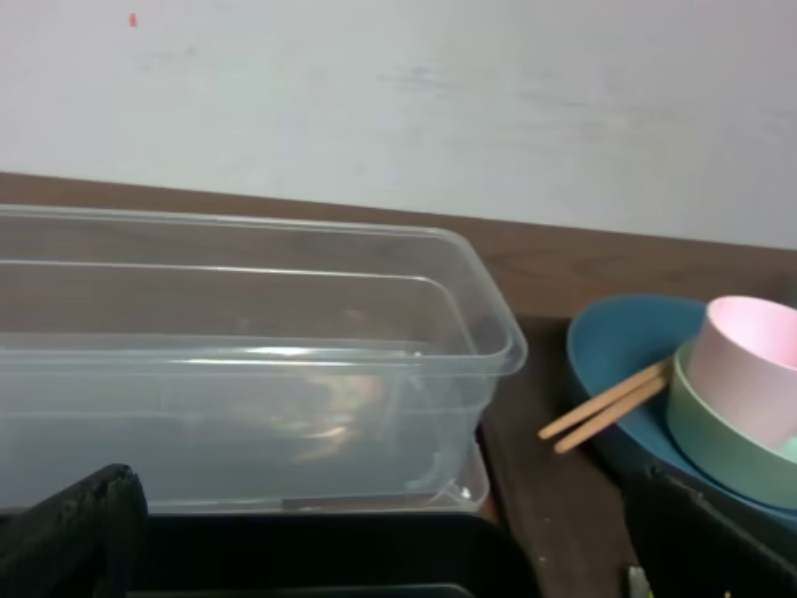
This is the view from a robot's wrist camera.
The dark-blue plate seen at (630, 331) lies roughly thirty-six centimetres from the fingertips.
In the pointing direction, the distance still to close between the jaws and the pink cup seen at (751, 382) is seventeen centimetres.
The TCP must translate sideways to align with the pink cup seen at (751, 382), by twenty centimetres right.
